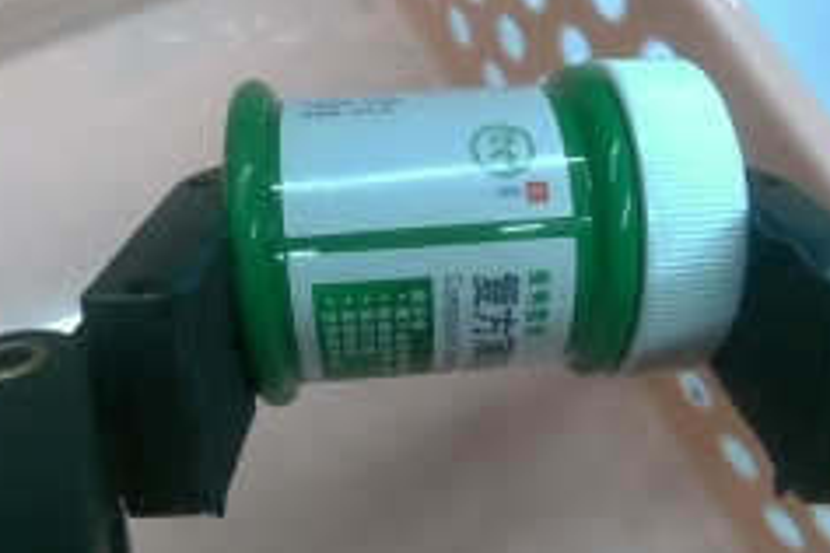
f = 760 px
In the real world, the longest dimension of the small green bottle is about 2 in.
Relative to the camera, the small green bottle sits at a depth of 3 in.
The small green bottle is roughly 1 in across.
